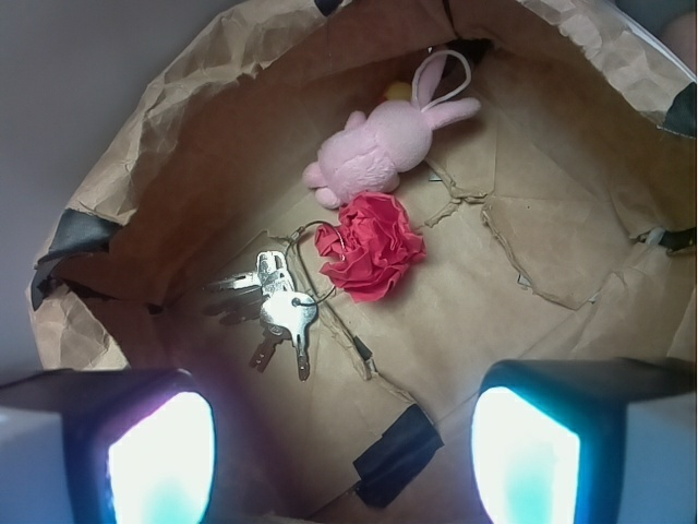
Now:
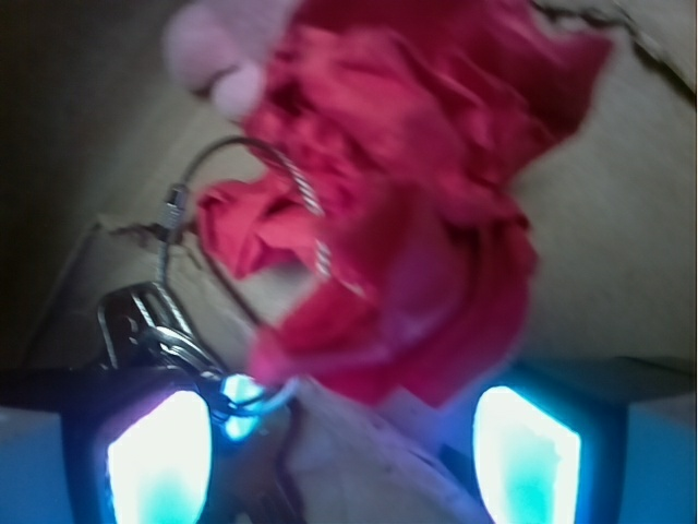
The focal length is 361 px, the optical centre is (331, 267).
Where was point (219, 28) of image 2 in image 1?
[324, 177]
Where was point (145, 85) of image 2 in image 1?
[291, 179]
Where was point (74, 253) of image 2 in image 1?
[249, 234]
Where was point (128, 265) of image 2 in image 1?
[268, 244]
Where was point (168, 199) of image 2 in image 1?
[289, 224]
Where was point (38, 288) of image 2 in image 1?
[231, 243]
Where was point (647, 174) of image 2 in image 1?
[464, 264]
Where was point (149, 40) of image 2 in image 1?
[297, 162]
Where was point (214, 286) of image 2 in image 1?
[297, 260]
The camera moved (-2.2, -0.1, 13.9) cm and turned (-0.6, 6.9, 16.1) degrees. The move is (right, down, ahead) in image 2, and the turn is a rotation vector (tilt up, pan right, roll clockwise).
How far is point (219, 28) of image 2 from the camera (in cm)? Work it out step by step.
Match in image 1: (324, 177)
Lens distortion: too large to triangulate
Depth ≈ 6.8 cm
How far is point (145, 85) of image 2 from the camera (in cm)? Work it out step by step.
Match in image 1: (291, 179)
Lens distortion: too large to triangulate
Depth ≈ 8.5 cm
